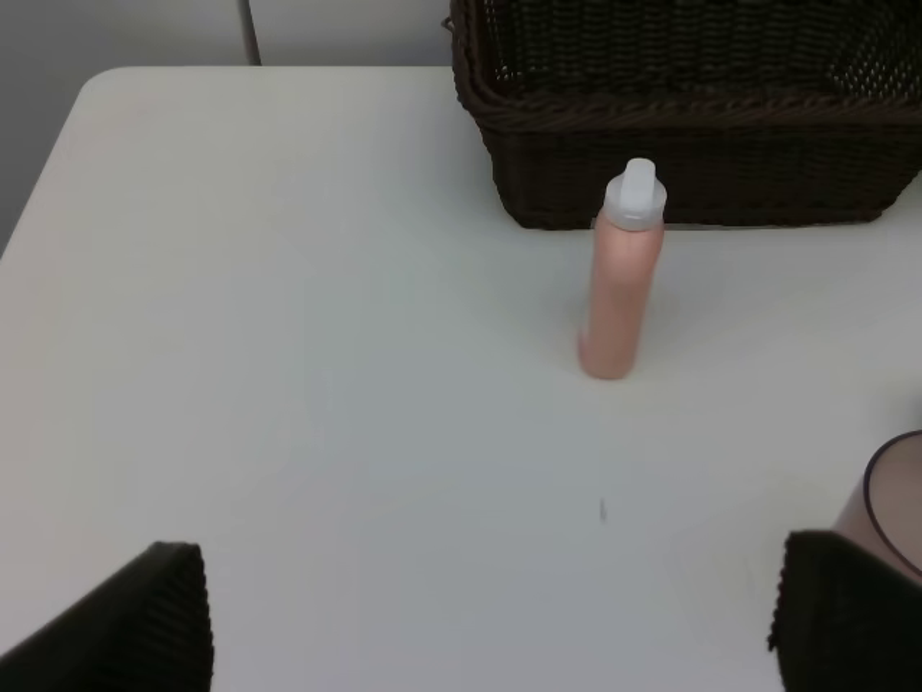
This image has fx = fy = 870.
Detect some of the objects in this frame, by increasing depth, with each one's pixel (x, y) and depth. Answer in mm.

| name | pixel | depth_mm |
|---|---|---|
| pink cup | [882, 516] | 324 |
| pink bottle | [628, 227] | 394 |
| dark brown wicker basket | [748, 113] | 457 |

